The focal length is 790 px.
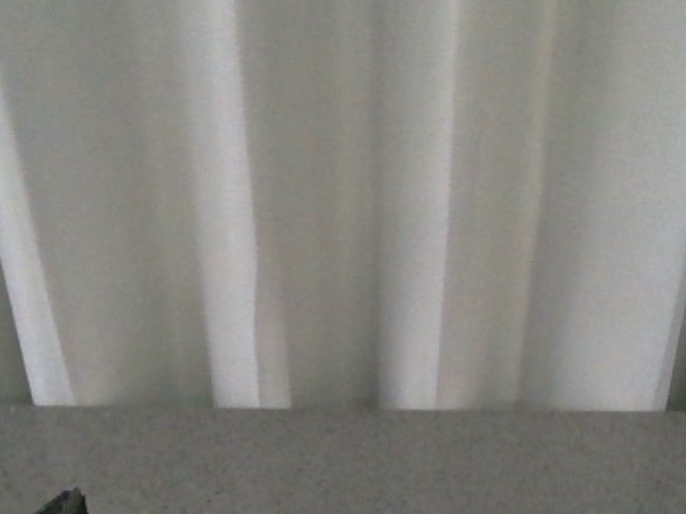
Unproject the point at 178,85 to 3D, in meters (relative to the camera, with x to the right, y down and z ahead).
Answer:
(-0.114, -0.117, 0.560)

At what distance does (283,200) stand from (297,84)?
83mm

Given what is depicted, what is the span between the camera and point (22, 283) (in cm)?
59.5

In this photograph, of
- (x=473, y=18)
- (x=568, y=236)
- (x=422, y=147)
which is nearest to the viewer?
(x=473, y=18)

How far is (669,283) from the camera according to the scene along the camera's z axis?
0.589 metres

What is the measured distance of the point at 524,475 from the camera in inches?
22.01

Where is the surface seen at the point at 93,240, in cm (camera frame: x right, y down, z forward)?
(-19.0, -1.2, 60.5)

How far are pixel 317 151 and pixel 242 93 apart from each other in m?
0.081

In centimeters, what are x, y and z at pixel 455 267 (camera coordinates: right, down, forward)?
(8.4, 0.9, 59.3)

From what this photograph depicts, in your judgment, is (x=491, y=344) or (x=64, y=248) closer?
(x=64, y=248)

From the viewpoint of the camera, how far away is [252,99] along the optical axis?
1.749 ft

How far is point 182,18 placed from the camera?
1.746ft

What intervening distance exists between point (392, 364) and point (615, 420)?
18.5 centimetres

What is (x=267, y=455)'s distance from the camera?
58.3 centimetres

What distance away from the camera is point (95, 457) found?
57.9 cm

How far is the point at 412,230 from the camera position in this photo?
23.17 inches

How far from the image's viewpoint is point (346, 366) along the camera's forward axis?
2.202 ft

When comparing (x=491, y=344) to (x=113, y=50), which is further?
(x=491, y=344)

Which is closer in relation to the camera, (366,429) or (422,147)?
(422,147)

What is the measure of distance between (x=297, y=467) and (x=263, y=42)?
0.297 metres

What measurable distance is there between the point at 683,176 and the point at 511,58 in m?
0.146

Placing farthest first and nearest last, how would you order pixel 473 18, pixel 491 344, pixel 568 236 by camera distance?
pixel 491 344 → pixel 568 236 → pixel 473 18

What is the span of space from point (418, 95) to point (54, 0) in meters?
0.246
